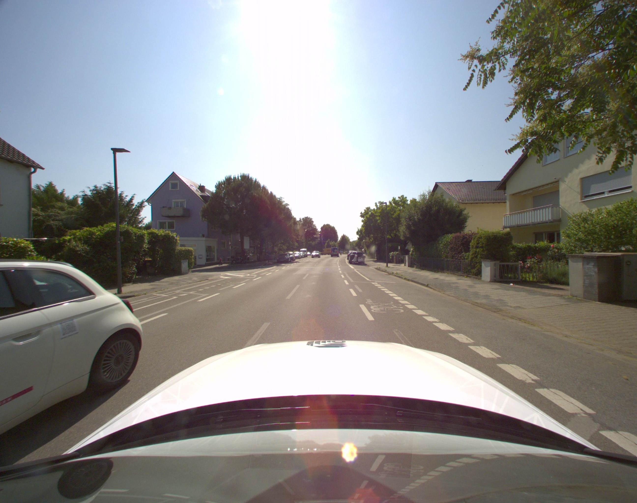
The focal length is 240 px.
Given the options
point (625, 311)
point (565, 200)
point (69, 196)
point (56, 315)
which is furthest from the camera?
point (69, 196)

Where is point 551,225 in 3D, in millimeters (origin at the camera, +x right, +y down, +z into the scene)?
(16413, -1751, 17120)

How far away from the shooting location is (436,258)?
16768 millimetres

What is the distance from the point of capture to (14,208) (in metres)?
12.8

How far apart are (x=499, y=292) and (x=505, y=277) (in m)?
3.40

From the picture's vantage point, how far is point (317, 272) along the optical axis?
1688 cm

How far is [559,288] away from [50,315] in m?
12.8

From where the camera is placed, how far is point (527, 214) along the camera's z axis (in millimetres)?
17163

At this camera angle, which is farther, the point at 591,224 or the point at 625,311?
the point at 591,224

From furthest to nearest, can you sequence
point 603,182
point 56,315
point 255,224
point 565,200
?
point 255,224 > point 565,200 > point 603,182 > point 56,315

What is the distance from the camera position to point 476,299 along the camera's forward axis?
25.1 feet

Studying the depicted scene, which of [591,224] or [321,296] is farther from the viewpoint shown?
[591,224]

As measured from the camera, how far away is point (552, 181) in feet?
52.0

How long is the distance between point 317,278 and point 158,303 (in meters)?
10.2

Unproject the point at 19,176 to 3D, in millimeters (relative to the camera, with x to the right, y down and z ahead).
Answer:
(-16596, -3965, 13027)

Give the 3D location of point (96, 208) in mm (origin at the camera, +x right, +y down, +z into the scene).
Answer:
(-14471, -2620, 15244)

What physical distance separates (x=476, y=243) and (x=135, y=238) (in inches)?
707

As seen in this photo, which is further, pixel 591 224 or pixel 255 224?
pixel 255 224

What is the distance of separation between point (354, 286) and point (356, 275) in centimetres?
460

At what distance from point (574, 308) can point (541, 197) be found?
16.7 metres

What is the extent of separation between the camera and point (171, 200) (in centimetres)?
3363

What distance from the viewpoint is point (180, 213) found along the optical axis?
31.9 meters

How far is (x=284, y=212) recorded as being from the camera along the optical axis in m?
35.5
